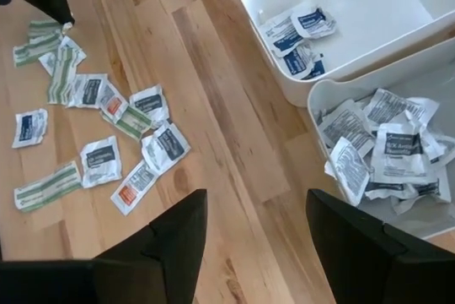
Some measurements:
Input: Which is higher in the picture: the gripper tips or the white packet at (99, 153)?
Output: The white packet at (99, 153)
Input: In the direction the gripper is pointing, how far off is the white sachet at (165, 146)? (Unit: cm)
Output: About 20.7cm
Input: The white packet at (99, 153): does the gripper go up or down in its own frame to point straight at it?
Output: Down
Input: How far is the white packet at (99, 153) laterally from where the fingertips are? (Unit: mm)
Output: Left: 180mm
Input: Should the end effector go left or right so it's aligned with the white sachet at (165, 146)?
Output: Left
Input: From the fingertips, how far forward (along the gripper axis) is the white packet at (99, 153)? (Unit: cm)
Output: About 22.0cm
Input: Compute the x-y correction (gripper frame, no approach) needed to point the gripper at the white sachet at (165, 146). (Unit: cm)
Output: Left: 9.3cm / down: 5.1cm
